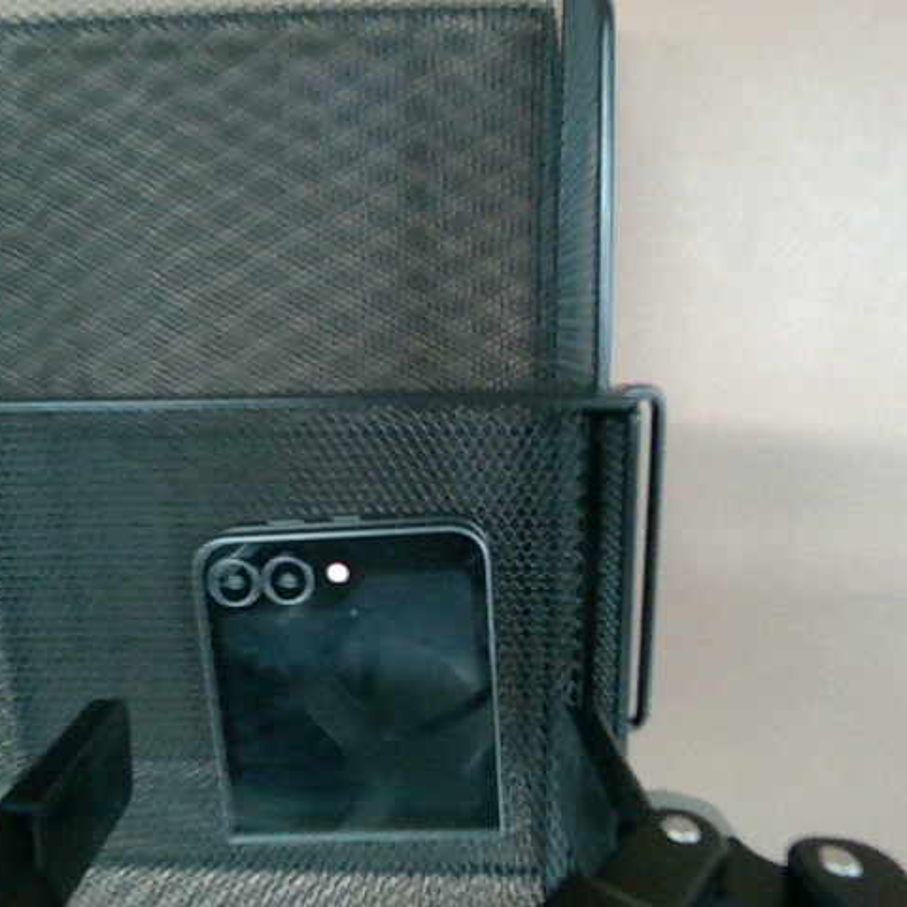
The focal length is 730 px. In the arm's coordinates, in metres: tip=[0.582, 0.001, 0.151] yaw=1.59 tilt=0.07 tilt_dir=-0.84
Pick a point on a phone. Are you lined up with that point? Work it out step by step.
Phone: pixel (350, 637)
Spot straight below the gripper: (361, 672)
Gap right in the image: about -0.003 m
Gap up in the image: about 0.010 m
Image right, in the arm's axes = (cos(yaw), sin(yaw)) = (cos(1.59), sin(1.59)) = (-0.019, 1.000)
Image up, in the arm's axes = (-sin(yaw), cos(yaw)) = (-1.000, -0.019)
Move = gap right * image right + gap up * image up = -0.003 * (-0.019, 1.000) + 0.010 * (-1.000, -0.019) = (-0.010, -0.003) m
New position = tip + move = (0.582, 0.001) + (-0.010, -0.003) = (0.572, -0.002) m
Length of the move = sqrt((-0.010)^2 + (-0.003)^2) = 0.010 m
Lined up (within 0.02 m)? 0.010 < 0.02, so yes
